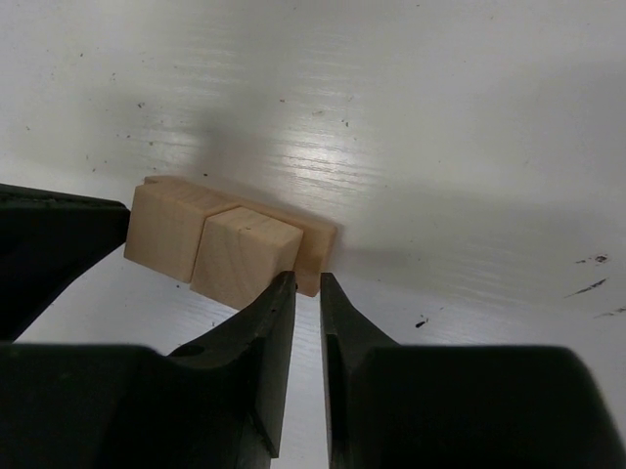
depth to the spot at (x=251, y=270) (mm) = 135
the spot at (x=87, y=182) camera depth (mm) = 197
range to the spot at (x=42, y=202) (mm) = 121
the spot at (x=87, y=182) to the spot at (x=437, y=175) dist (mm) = 173
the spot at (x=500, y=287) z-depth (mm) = 158
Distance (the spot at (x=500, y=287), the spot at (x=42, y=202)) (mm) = 170
